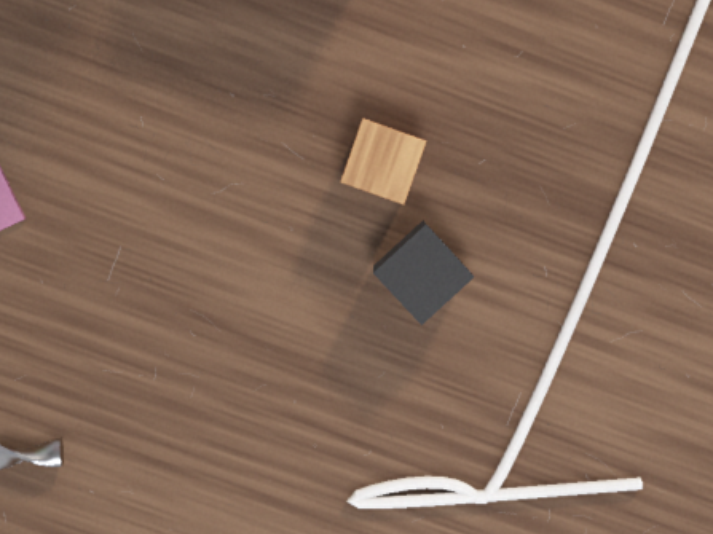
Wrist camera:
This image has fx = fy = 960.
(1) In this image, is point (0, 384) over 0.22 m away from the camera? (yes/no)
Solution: yes
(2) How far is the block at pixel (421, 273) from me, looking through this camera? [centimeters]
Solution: 39 cm
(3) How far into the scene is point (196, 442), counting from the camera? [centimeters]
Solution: 43 cm
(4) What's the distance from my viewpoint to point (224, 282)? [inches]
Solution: 17 in
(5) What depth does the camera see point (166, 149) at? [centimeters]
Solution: 41 cm
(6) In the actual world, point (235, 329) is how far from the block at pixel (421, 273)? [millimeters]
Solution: 89 mm
